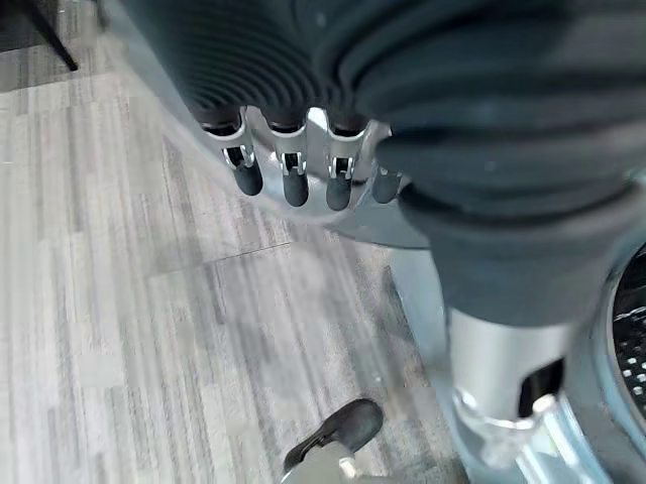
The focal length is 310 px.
Compute the depth difference, the point at x=267, y=240 minus the point at x=504, y=337. (in inches) 21.8
Need depth of the point at x=35, y=180 from the camera. (in inches) 25.1
Can you tell how far the point at x=82, y=258 is from the camera, in inches? 23.3
How distant is the point at x=82, y=258 from the point at x=35, y=180, in inches? 8.4
which one is more distant the point at x=63, y=438 or the point at x=494, y=419 point at x=63, y=438
Depth estimate for the point at x=117, y=265, please. (in inches) 23.2
Compute the norm of the vector from the point at x=117, y=265 to the point at x=267, y=240. (in inches) 11.0
